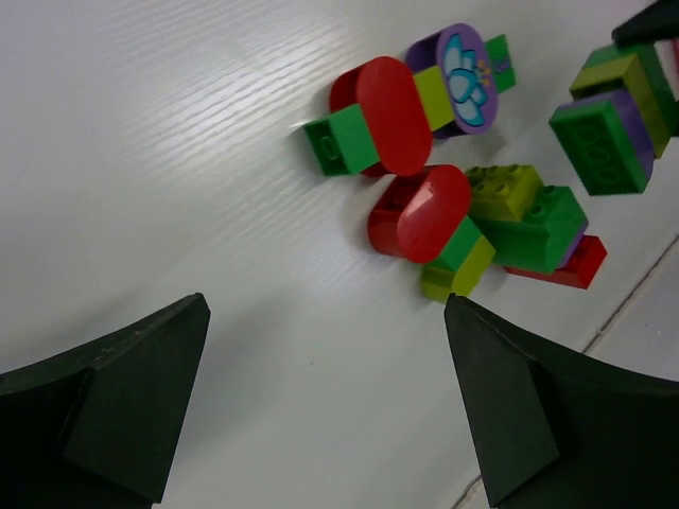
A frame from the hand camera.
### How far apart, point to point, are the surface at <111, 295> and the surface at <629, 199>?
0.441 meters

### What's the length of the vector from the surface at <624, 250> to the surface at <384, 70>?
0.331 meters

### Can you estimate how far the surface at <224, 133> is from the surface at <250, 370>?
0.129 meters

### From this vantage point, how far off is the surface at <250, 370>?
0.233 meters

